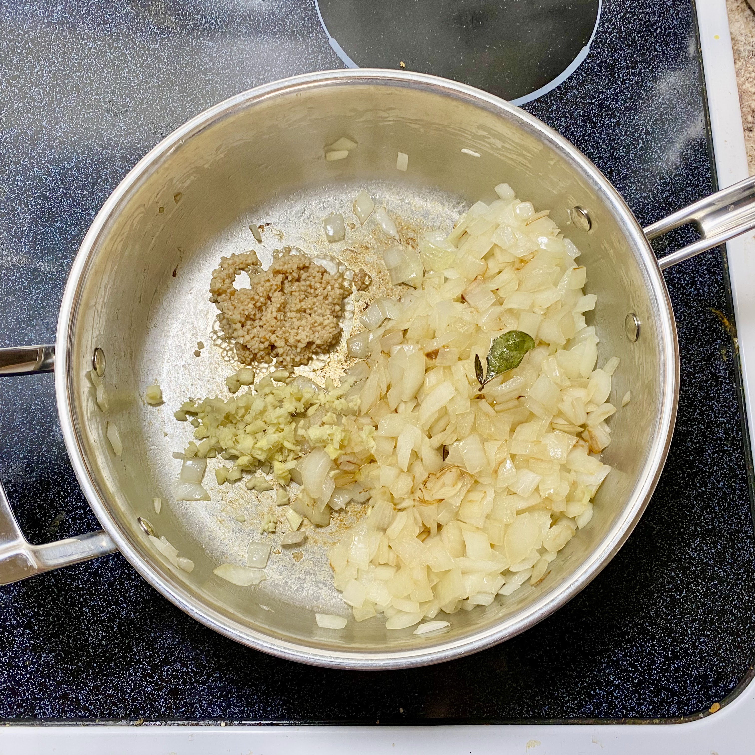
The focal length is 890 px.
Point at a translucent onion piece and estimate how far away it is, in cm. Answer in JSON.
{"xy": [315, 471], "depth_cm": 41.6}
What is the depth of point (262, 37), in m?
0.453
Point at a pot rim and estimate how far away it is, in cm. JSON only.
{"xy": [358, 653], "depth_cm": 36.6}
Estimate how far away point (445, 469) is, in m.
0.404
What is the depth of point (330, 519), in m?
0.437
